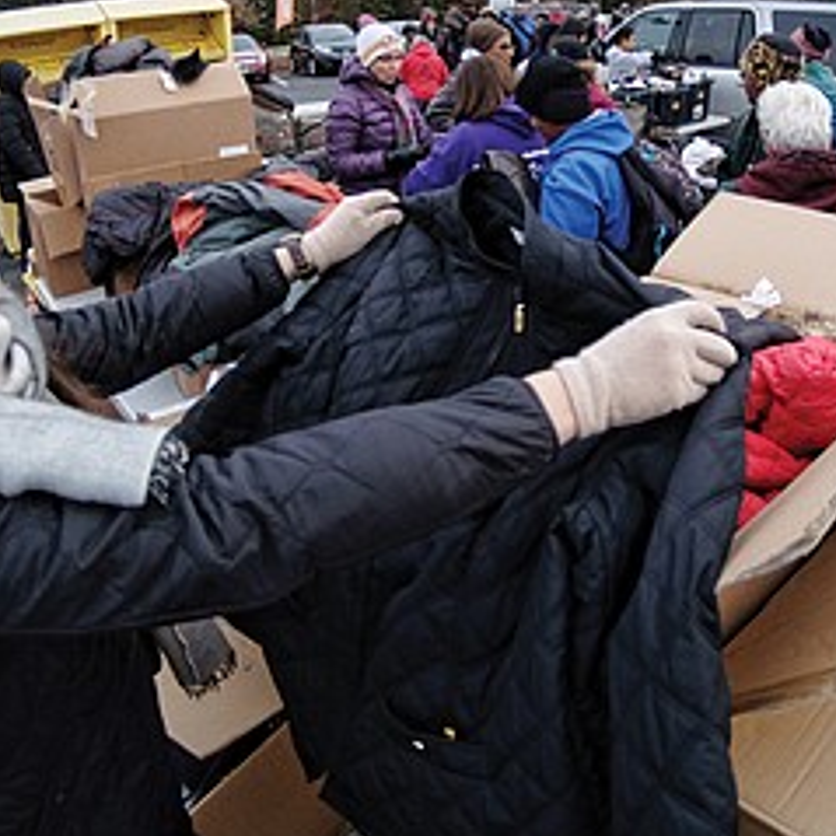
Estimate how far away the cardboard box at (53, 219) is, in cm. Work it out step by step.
Edge pixels: (50, 178), (50, 259)
Actual size ≈ 37.9 cm
Apparent size = 259 − 178 = 81 px
Focal length ≈ 1070 px
Distance = focal length × actual size / apparent size = 1070 × 37.9 / 81 = 500.7 cm
